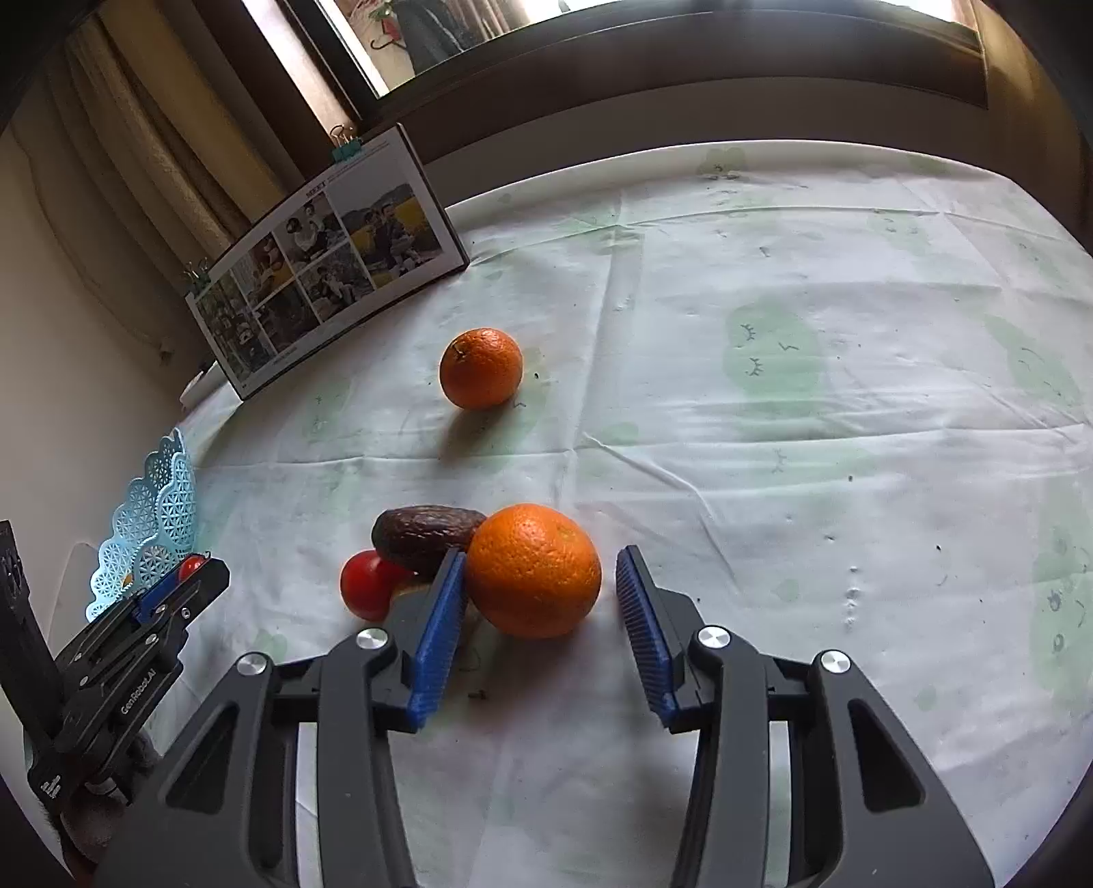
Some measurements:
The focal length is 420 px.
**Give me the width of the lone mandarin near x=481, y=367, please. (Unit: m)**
0.039 meters

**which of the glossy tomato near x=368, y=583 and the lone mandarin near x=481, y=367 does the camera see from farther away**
The lone mandarin

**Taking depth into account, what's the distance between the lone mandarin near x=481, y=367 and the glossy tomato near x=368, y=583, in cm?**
10.0 centimeters

